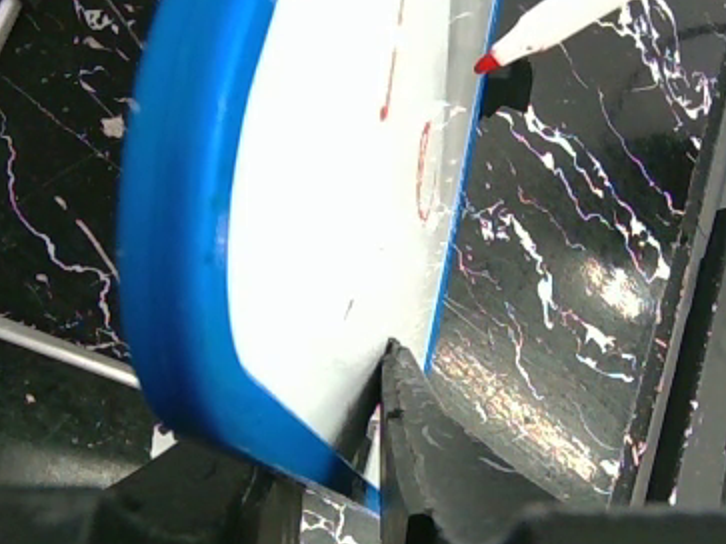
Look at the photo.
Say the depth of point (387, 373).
135 millimeters.
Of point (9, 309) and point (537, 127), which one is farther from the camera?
Point (537, 127).
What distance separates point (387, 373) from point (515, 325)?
183 millimeters.
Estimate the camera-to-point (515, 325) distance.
309 millimeters.
